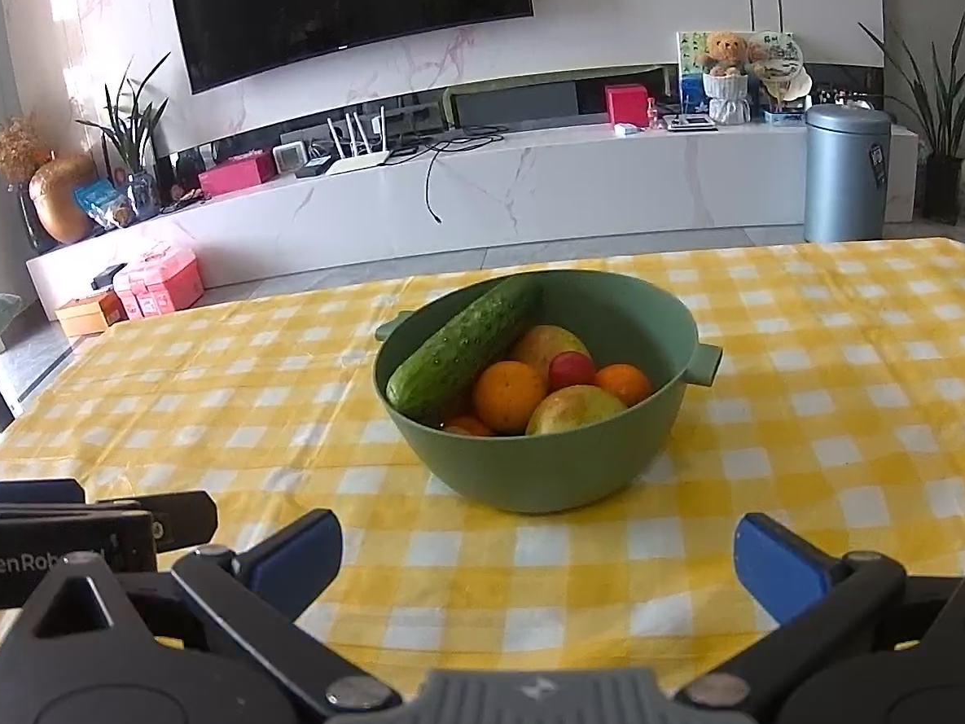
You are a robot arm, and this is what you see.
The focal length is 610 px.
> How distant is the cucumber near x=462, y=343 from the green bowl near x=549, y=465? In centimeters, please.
10.2 centimeters
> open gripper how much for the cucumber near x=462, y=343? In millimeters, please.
36 millimeters
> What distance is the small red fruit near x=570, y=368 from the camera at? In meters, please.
0.371 meters
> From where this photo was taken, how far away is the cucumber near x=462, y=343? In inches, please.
14.2 inches
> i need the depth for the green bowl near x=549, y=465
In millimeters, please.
298 millimeters
